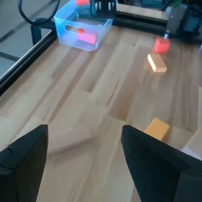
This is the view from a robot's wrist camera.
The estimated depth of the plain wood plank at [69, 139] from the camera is 12.7 in.
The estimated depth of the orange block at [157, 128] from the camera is 13.5 in.
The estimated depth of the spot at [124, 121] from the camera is 14.9 in.
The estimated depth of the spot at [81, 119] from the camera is 14.5 in.
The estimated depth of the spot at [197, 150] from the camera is 12.7 in.
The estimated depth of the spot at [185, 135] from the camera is 14.8 in.
